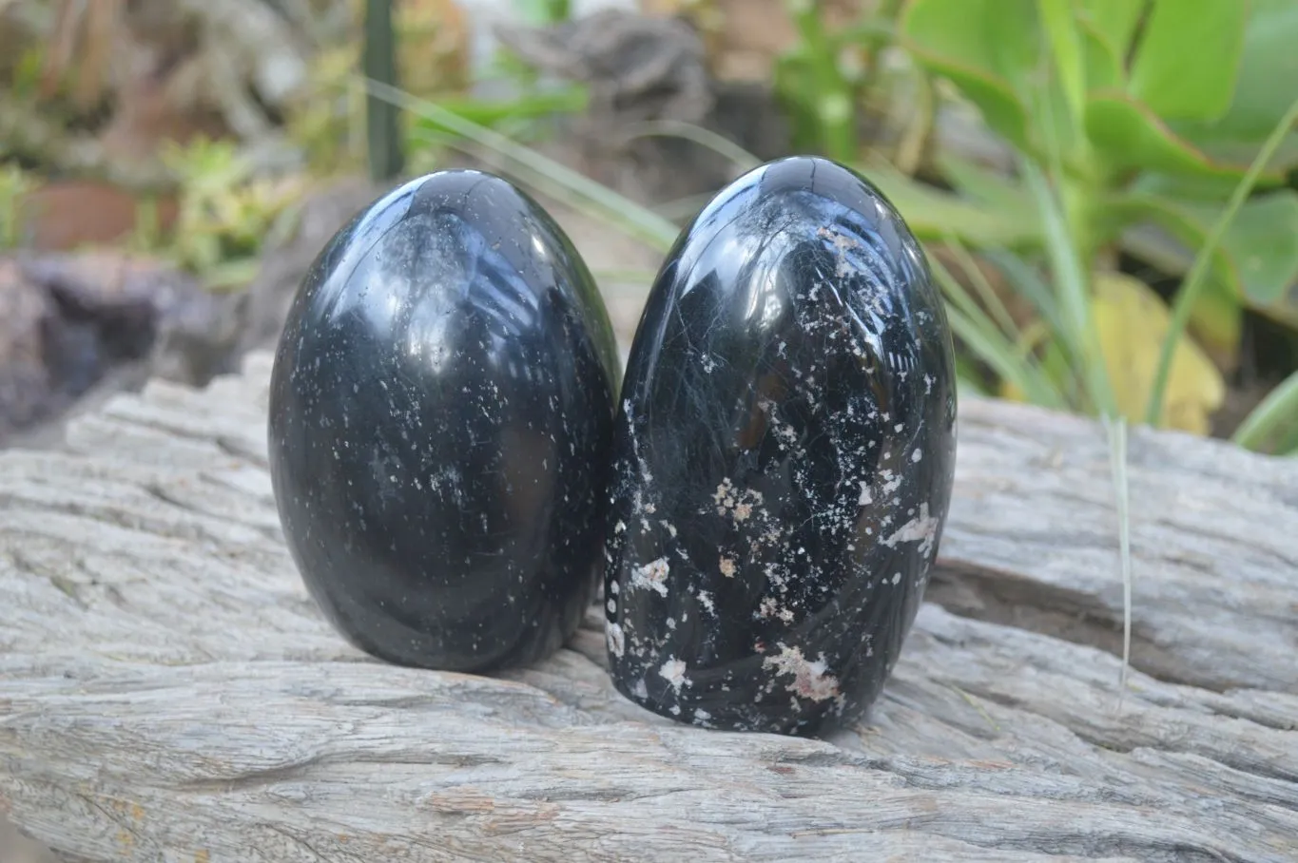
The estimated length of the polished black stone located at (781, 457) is 3.8 inches.
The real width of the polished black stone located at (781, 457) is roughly 2.2 inches.
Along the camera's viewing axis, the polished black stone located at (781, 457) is 11.3 inches out.
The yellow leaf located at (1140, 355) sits 17.8 inches from the camera.
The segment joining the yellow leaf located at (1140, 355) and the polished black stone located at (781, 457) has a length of 7.8 inches.
